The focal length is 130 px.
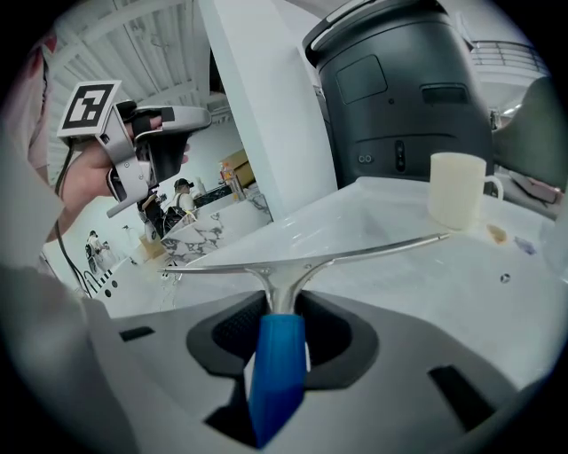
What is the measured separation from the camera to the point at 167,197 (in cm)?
229.8

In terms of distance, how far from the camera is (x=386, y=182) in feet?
0.86

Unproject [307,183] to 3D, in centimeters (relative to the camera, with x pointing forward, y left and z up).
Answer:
(40.4, -7.5, 12.9)

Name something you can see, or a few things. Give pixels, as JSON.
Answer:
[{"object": "blade", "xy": [355, 256]}, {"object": "blue handle", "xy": [275, 367]}]

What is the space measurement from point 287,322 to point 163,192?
342.9 cm

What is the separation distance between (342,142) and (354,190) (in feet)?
0.76

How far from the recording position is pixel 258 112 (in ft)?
0.91

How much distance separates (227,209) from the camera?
468mm

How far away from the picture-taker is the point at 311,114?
34.1 centimetres

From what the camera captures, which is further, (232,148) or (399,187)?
(232,148)

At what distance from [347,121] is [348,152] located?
4.31 inches

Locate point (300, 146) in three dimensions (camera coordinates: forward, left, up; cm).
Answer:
(35.6, -5.0, 23.0)

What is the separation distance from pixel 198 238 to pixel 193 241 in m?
0.03

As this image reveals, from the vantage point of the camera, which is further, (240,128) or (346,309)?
(240,128)

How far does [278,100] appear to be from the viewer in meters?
0.29

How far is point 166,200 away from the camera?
2.30 metres

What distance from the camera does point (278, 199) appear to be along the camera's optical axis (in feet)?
1.31

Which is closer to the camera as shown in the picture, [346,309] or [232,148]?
[346,309]
